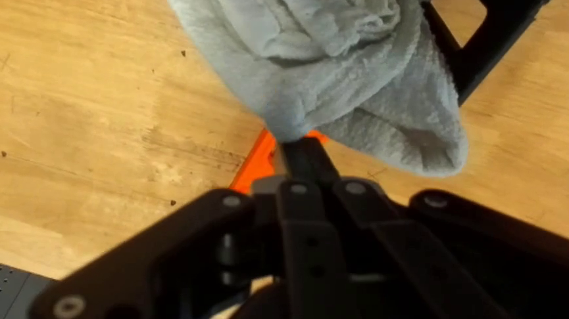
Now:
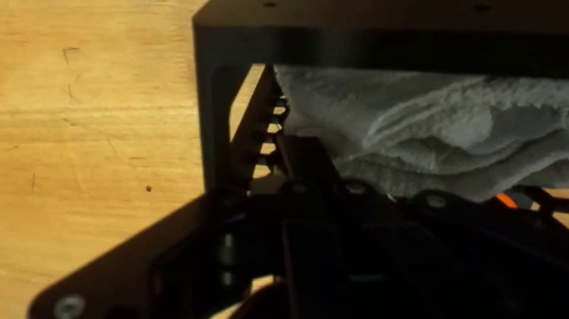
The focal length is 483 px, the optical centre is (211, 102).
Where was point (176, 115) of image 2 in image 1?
out of view
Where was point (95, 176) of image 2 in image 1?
out of view
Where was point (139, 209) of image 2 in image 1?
[48, 8]
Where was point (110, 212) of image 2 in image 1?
[16, 7]
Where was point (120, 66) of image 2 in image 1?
out of view
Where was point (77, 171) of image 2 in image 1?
out of view
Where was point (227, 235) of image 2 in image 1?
on the gripper
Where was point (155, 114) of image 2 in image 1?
out of view
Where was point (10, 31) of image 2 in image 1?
out of view
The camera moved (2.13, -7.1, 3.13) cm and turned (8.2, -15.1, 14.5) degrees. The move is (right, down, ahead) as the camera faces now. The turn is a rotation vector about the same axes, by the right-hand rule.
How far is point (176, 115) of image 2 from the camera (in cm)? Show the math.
Same point in image 1: out of view, so can't triangulate
Depth ≈ 29.3 cm
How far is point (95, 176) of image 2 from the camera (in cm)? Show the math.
Same point in image 1: out of view, so can't triangulate
Depth ≈ 33.3 cm
